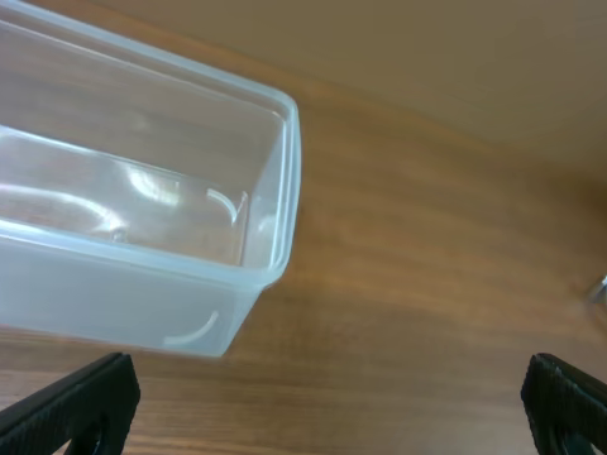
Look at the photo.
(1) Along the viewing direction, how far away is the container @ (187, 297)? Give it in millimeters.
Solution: It's 198 mm away.
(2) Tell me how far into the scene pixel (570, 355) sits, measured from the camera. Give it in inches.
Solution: It's roughly 14.4 in from the lens.
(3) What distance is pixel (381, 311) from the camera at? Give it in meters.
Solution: I'd say 0.326 m.
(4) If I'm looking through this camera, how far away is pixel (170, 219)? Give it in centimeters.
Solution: Estimated at 31.9 cm.
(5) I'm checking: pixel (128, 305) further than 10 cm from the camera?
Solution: yes
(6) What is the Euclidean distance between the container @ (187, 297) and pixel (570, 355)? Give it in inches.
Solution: My estimate is 14.1 in.
